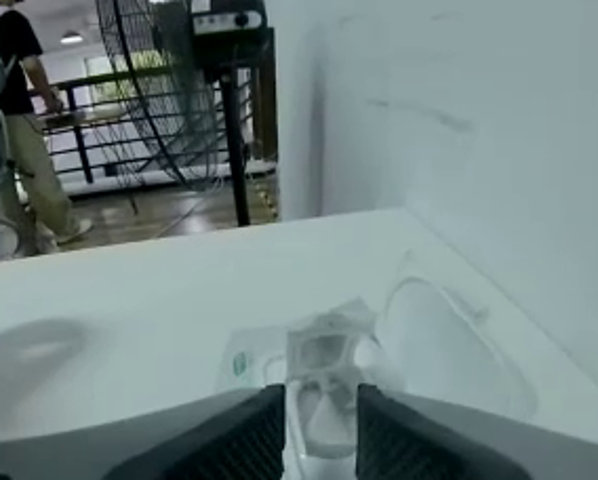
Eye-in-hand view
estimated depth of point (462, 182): 0.314 m
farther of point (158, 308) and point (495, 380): Point (158, 308)
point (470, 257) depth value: 0.315 m
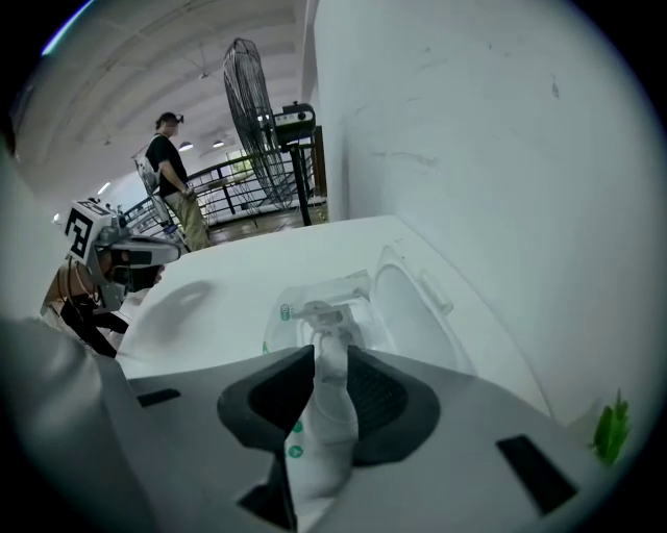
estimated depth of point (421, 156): 0.225 m
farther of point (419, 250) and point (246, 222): Point (246, 222)
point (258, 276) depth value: 0.235 m
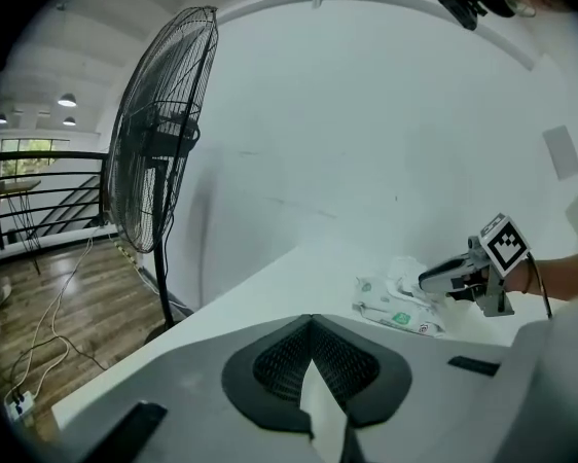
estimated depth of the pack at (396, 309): 0.212 m
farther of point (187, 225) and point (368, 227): Point (187, 225)
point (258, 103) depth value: 0.528 m
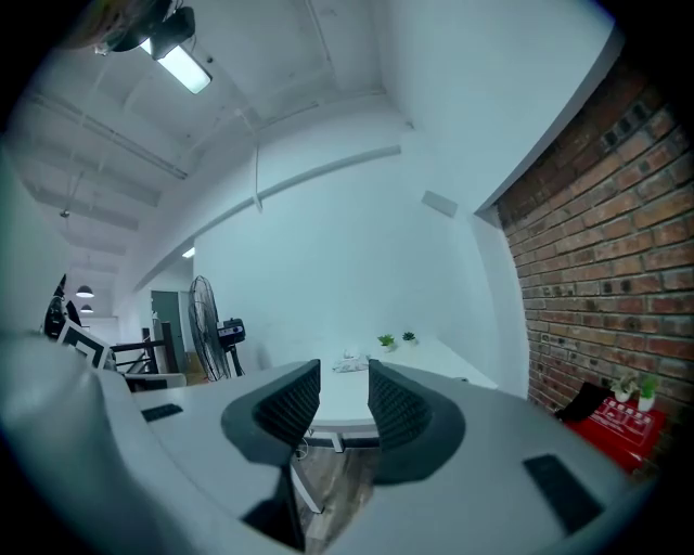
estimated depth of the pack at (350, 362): 0.718 m
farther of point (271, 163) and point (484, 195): Point (271, 163)
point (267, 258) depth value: 1.161 m
